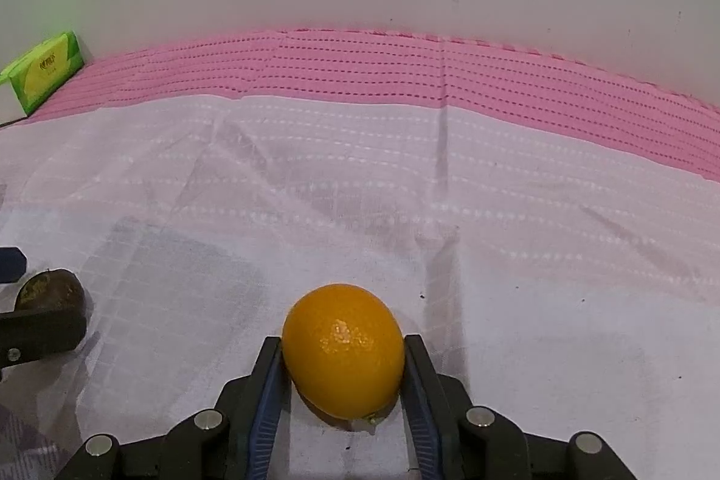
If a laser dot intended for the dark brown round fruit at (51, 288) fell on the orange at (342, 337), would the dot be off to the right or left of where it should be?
right
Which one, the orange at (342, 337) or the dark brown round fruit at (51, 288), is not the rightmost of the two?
the dark brown round fruit
